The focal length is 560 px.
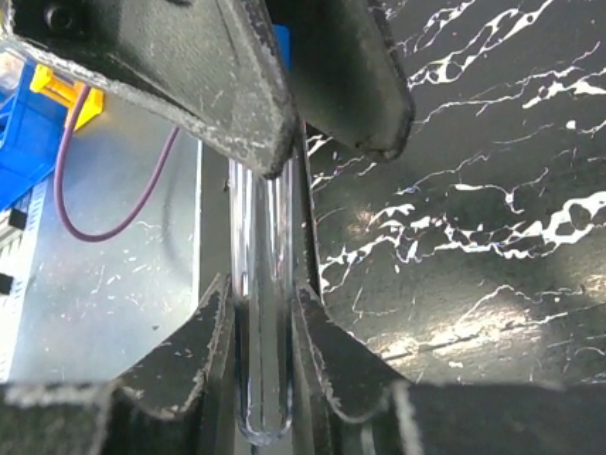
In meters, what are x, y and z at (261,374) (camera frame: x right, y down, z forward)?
(-0.009, 0.031, 0.119)

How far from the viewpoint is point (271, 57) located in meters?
0.09

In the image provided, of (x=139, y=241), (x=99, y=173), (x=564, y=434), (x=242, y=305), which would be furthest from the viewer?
(x=99, y=173)

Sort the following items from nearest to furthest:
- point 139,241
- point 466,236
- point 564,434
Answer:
point 564,434
point 466,236
point 139,241

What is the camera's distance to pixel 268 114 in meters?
0.09

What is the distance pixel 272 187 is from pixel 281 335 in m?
0.03

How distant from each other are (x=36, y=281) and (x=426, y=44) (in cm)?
57.2

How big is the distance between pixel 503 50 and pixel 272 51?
356 millimetres

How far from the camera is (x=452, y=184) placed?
0.39m

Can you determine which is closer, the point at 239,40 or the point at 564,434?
the point at 564,434

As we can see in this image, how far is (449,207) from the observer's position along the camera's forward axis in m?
0.38

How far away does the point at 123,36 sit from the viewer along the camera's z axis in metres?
0.12

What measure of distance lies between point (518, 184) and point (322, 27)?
27.5 centimetres

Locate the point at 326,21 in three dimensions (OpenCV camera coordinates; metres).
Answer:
(0.005, -0.043, 0.116)

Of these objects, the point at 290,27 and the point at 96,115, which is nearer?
the point at 290,27

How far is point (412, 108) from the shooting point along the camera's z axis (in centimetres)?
10.9

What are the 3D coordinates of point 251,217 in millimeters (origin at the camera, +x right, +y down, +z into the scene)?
(-10, -2, 111)

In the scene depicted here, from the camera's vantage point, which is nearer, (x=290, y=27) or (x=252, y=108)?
(x=252, y=108)

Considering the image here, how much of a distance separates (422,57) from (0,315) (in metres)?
0.65

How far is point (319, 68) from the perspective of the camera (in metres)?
0.12

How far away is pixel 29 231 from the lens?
2.603 feet

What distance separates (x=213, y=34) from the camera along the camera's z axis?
9.8 centimetres

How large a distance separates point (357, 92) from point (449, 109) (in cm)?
31.9
